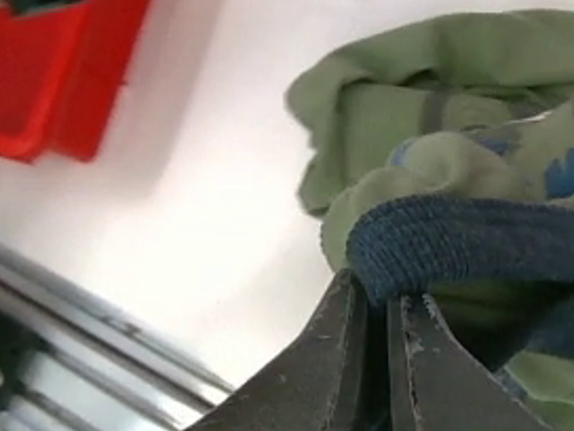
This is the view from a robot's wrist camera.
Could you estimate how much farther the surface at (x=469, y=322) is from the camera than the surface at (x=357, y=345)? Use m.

0.041

